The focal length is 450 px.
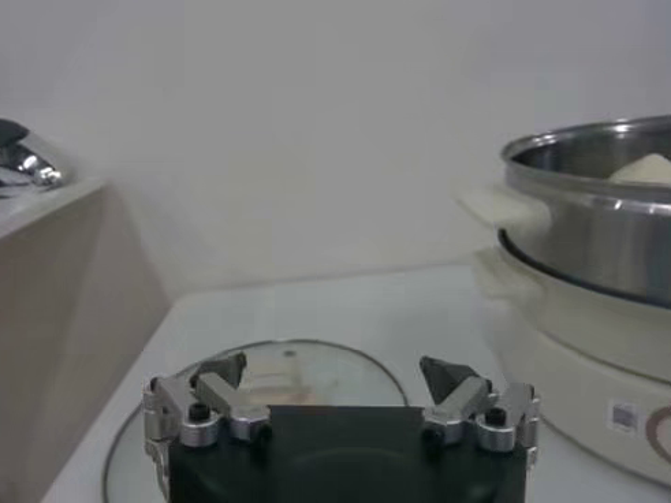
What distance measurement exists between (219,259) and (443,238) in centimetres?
35.5

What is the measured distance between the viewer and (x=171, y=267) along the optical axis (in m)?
0.723

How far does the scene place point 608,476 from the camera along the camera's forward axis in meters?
0.337

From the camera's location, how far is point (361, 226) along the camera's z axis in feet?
2.281

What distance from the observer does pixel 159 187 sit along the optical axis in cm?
67.9

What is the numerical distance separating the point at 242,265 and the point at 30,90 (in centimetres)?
39.8

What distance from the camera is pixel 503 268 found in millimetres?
373

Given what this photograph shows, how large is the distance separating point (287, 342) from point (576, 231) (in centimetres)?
35.3

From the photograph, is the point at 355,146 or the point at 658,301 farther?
the point at 355,146

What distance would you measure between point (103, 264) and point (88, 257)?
26 mm

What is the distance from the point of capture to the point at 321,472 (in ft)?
0.423

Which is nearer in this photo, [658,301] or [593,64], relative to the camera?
[658,301]

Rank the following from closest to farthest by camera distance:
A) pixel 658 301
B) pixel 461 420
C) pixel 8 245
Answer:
pixel 461 420 → pixel 658 301 → pixel 8 245

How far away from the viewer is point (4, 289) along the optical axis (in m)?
0.736

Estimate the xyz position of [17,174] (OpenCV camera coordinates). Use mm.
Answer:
(-435, -105, 592)

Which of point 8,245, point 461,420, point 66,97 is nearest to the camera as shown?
point 461,420

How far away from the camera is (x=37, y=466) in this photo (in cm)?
87.3

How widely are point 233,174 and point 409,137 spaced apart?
0.264 m

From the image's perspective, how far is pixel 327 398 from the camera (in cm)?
44.9

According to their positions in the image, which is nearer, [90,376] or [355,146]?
[355,146]

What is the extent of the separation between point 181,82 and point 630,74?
613 millimetres

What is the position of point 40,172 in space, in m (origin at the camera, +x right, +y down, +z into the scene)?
(-0.407, -0.108, 0.600)

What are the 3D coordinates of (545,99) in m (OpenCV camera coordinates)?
(0.289, -0.209, 0.627)
